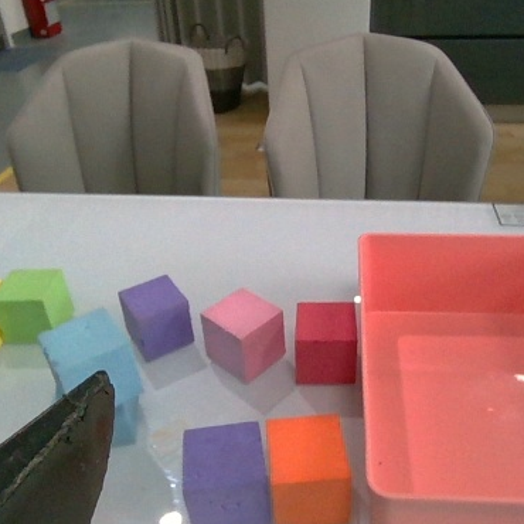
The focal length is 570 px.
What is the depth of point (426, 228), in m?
0.836
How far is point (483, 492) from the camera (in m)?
0.457
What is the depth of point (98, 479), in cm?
9.3
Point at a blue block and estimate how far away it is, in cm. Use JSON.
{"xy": [88, 344], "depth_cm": 49.0}
